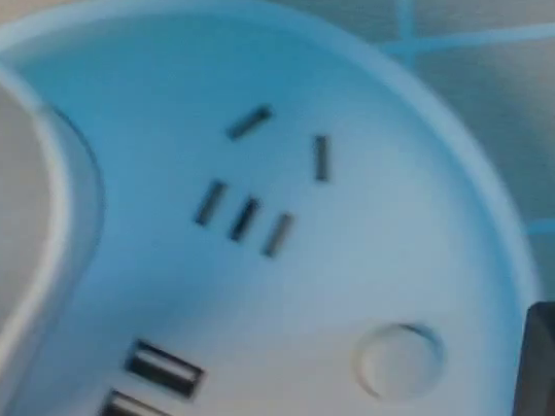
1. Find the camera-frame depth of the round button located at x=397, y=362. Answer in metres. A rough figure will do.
0.15 metres
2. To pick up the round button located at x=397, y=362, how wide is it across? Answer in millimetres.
15 millimetres
